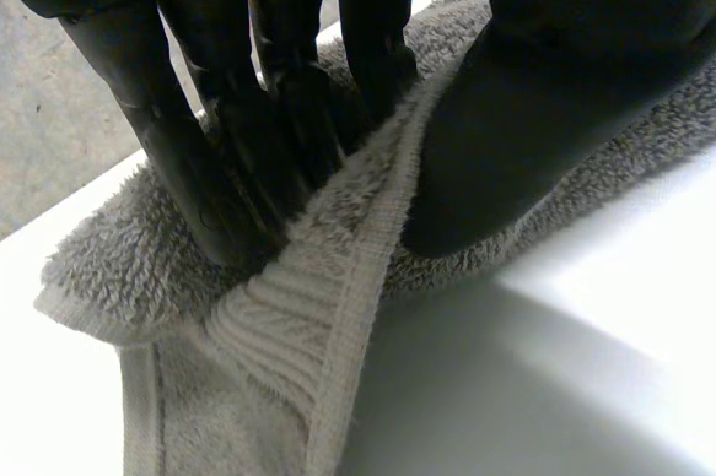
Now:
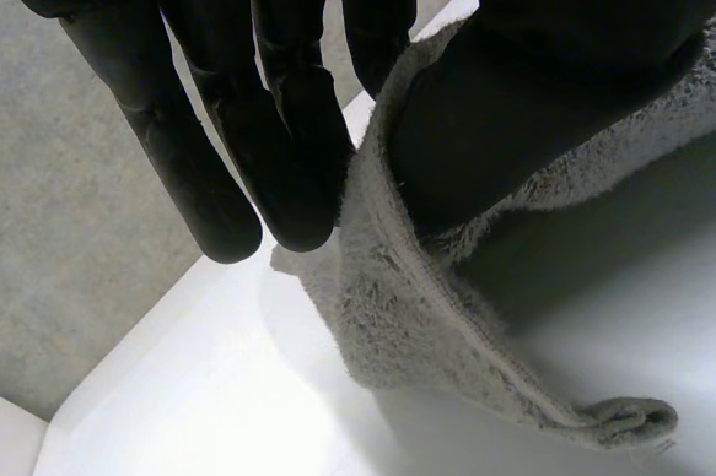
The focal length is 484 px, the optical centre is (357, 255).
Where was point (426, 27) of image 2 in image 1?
hidden
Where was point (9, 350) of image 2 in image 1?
out of view
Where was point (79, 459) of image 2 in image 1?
out of view
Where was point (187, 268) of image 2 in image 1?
[44, 209]
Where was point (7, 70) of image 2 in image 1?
out of view
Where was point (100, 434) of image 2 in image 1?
out of view
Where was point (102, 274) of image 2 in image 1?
out of view
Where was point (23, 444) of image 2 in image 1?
out of view
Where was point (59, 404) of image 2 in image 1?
out of view
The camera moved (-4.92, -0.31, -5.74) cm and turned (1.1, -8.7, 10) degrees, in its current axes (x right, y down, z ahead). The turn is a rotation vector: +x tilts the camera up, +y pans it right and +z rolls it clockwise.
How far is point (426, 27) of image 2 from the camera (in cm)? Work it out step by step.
Same point in image 1: hidden, so can't triangulate
Depth by eye ≈ 76.7 cm
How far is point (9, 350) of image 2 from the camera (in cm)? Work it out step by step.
Same point in image 1: out of view, so can't triangulate
Depth by eye ≈ 63.2 cm
